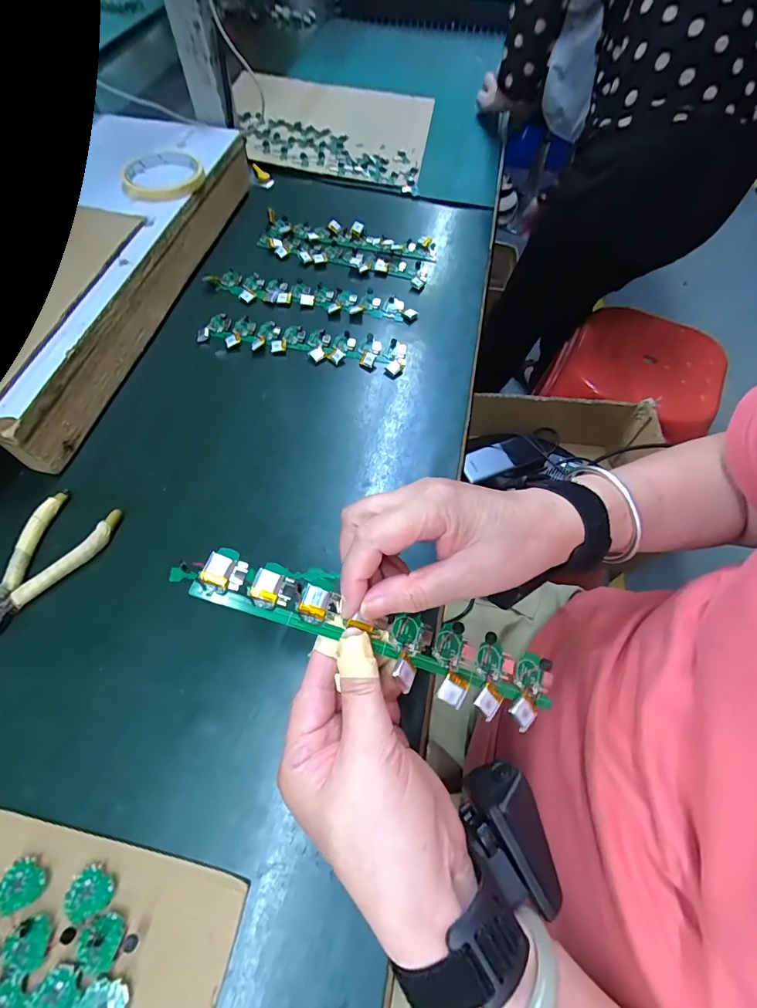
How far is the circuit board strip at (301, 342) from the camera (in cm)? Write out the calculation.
Edge pixels: (204, 325), (405, 360)
Real size ≈ 22.3 cm
Apparent size = √((405 - 204)² + (360 - 325)²) = 204 px
Focal length ≈ 430 px
Depth = focal length · real size / apparent size = 430 · 22.3 / 204 = 47.0 cm
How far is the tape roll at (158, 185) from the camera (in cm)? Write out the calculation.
Edge pixels: (121, 183), (204, 170)
Real size ≈ 9.4 cm
Apparent size = √((204 - 121)² + (183 - 170)²) = 84 px
Depth = focal length · real size / apparent size = 430 · 9.4 / 84 = 48.1 cm
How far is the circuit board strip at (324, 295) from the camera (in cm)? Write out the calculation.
Edge pixels: (206, 283), (418, 313)
Real size ≈ 25.0 cm
Apparent size = √((418 - 206)² + (313 - 283)²) = 214 px
Depth = focal length · real size / apparent size = 430 · 25.0 / 214 = 50.2 cm
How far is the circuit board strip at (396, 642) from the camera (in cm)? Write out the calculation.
Edge pixels: (173, 566), (550, 706)
Real size ≈ 23.1 cm
Apparent size = √((550 - 173)² + (706 - 566)²) = 402 px
Depth = focal length · real size / apparent size = 430 · 23.1 / 402 = 24.7 cm
